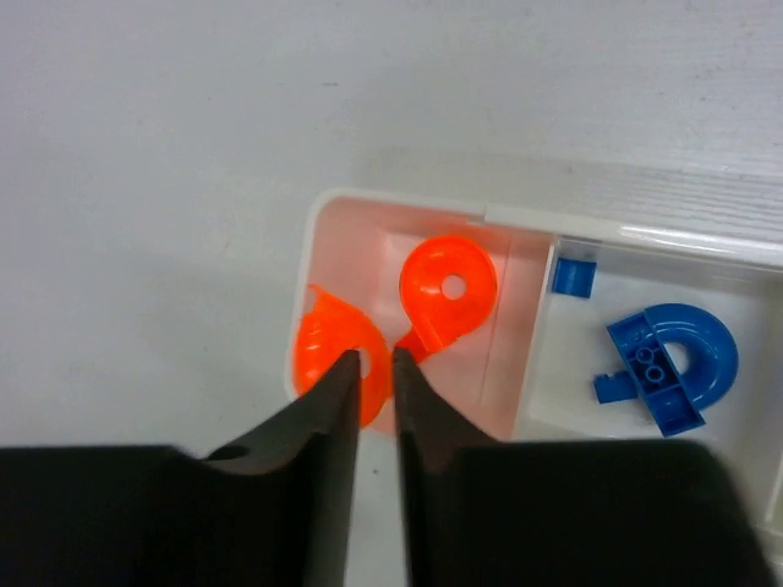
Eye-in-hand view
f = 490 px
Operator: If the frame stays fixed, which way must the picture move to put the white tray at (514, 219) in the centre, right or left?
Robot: left
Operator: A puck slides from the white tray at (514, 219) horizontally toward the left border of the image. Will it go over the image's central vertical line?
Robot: yes
